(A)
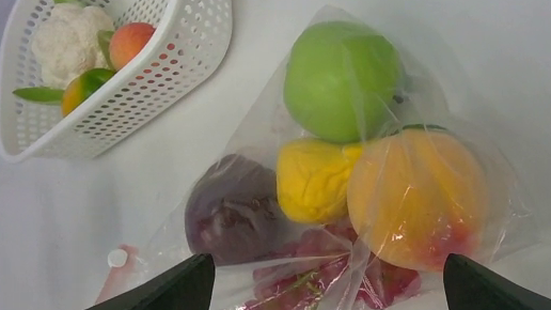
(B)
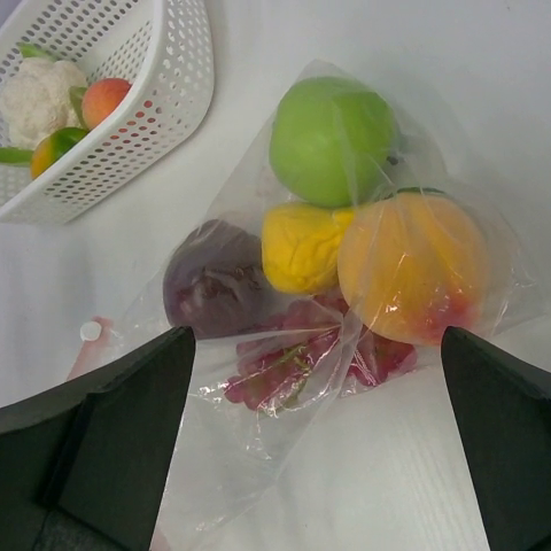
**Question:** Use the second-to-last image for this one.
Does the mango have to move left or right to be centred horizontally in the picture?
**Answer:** left

